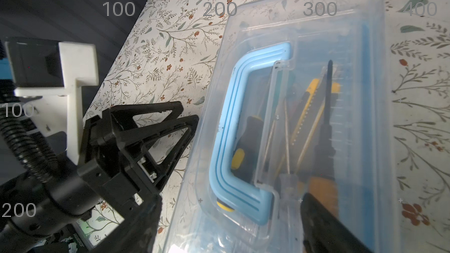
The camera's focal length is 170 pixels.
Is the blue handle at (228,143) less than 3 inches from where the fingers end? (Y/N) Y.
